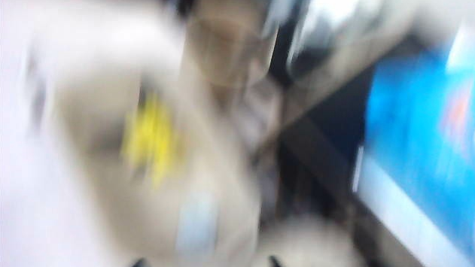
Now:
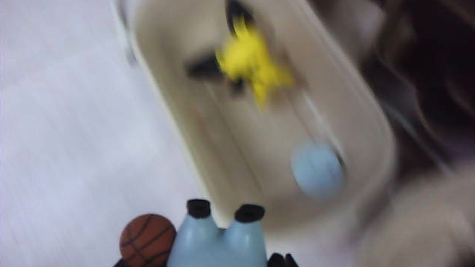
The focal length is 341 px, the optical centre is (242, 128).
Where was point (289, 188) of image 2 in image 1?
[171, 233]
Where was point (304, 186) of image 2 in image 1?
[184, 232]
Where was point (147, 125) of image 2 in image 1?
[38, 165]
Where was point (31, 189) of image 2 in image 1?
out of view
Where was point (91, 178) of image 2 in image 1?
out of view
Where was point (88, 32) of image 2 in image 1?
out of view
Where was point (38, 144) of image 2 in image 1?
out of view
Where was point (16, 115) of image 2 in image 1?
out of view
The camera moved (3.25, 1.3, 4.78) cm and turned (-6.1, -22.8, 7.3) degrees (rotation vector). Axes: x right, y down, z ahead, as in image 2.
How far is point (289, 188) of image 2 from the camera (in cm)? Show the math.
Same point in image 1: (171, 233)
Lens distortion: small
Corrected for the turn = (171, 233) rotated by (6.1, 22.8, -7.3) degrees = (320, 194)
Shift in x = 320 - 289 = 31 px
Pixels from centre = 320 - 242 = 78 px
Depth = (focal length · move right - pixels from centre · move ahead) / shift = (341 · 3.25 - 78 · 4.78) / 31 = (1108.25 - 372.84) / 31 = 735.41 / 31 = 23.7 cm
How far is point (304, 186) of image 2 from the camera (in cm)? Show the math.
Same point in image 1: (184, 232)
Lens distortion: small
Corrected for the turn = (184, 232) rotated by (6.1, 22.8, -7.3) degrees = (333, 192)
Shift in x = 333 - 304 = 29 px
Pixels from centre = 333 - 242 = 91 px
Depth = (focal length · move right - pixels from centre · move ahead) / shift = (341 · 3.25 - 91 · 4.78) / 29 = (1108.25 - 434.98) / 29 = 673.27 / 29 = 23.2 cm
